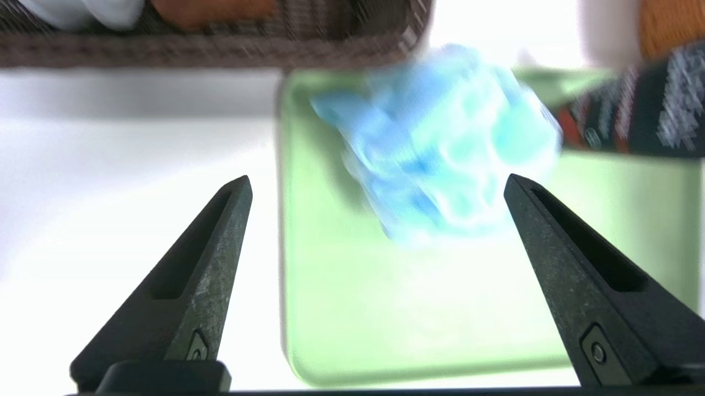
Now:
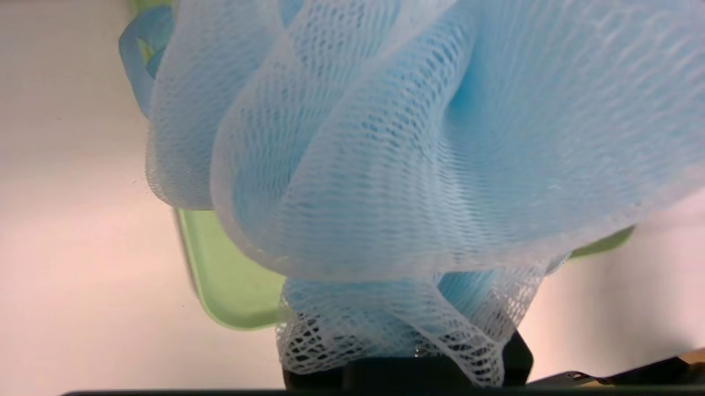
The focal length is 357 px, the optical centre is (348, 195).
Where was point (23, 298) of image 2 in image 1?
hidden
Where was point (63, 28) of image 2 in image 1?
[237, 139]
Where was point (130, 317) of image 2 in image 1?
[229, 365]
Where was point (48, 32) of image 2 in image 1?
[227, 141]
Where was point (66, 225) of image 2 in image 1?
hidden
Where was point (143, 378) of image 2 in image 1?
out of view
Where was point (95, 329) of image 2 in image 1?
hidden
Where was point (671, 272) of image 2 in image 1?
out of view
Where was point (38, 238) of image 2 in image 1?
hidden
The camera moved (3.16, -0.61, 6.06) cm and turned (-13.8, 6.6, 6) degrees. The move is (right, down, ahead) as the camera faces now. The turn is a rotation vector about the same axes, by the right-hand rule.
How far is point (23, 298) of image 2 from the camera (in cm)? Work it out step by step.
Same point in image 1: hidden, so can't triangulate
Estimated depth ≈ 23.2 cm
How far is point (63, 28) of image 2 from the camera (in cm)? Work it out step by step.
Same point in image 1: (237, 139)
Lens distortion: small
With the camera's turn undone = (237, 139) rotated by (13.8, -6.6, -6) degrees = (170, 57)
Parallax in x = 170 − 63 = 107 px
Pixels from centre = 170 − 348 = -178 px
Depth = (focal length × move right − pixels from centre × move ahead) ÷ parallax = (357 × 3.16 − (-178) × 6.06) ÷ 107 = (1128.12 − (-1078.68)) ÷ 107 = 2206.8 ÷ 107 = 20.6 cm
